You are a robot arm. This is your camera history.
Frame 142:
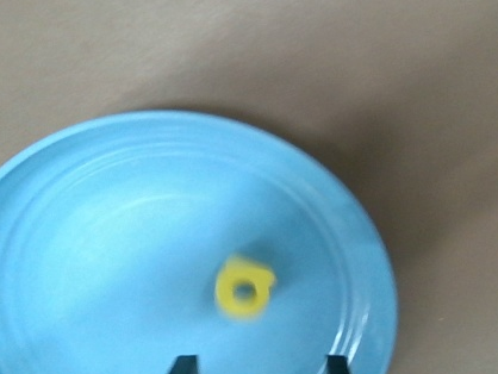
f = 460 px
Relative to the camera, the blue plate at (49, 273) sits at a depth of 8.6 inches.
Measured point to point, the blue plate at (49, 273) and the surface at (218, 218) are 3.2 inches apart.
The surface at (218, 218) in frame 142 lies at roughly 8.3 inches from the camera.
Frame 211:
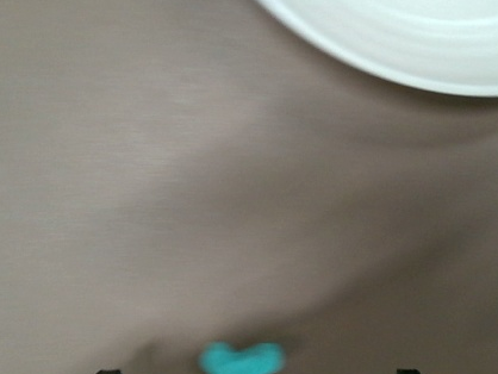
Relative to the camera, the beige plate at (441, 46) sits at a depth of 6.4 inches.
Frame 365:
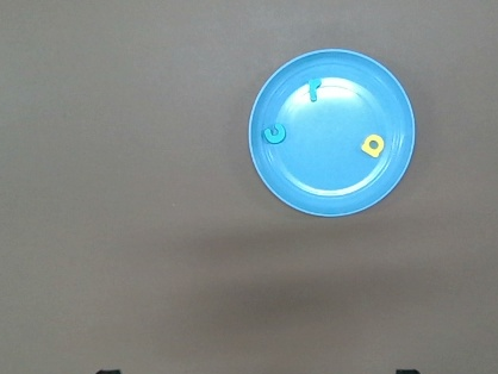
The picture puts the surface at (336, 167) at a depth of 22.4 inches.
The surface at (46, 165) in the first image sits 7.6 inches from the camera.
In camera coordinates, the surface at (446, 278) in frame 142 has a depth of 8.9 inches.
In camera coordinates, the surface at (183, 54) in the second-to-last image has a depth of 6.8 inches.
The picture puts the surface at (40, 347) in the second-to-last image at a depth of 7.0 inches.
